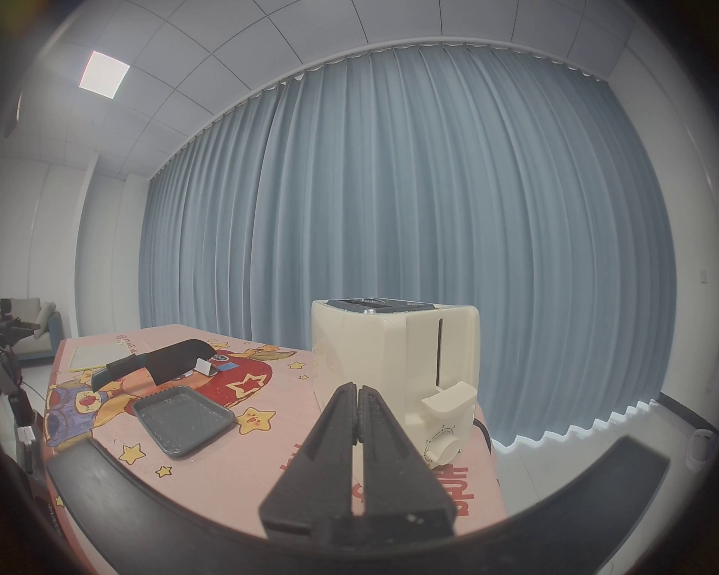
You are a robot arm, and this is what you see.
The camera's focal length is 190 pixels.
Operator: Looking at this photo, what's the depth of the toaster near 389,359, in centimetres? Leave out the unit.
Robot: 12.4
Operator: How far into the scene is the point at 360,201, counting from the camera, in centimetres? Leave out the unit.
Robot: 102.1
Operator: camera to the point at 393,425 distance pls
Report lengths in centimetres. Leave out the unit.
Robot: 6.2
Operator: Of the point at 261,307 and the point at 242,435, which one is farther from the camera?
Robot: point at 261,307
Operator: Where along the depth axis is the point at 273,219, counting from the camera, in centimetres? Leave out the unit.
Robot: 119.5
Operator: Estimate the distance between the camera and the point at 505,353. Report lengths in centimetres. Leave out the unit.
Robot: 79.6
